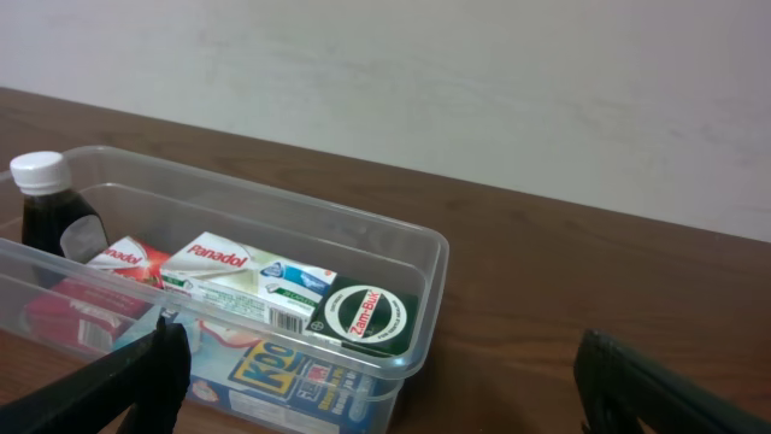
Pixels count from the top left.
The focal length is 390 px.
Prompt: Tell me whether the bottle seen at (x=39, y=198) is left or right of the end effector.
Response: left

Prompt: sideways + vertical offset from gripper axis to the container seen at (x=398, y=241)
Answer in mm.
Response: right by 11 mm / down by 68 mm

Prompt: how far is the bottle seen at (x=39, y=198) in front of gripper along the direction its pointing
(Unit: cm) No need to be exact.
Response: 18 cm

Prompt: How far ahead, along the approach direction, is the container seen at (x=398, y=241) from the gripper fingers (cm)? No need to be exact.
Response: 19 cm

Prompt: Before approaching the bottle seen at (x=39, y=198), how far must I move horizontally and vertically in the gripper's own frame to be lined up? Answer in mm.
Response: left by 239 mm / down by 30 mm

